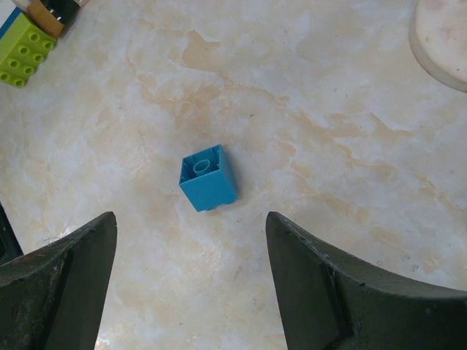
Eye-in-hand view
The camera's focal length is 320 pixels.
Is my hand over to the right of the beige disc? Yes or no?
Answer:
no
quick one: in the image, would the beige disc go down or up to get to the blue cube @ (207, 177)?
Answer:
down
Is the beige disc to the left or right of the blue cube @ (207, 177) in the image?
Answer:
right
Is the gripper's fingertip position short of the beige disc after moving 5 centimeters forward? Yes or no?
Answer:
yes
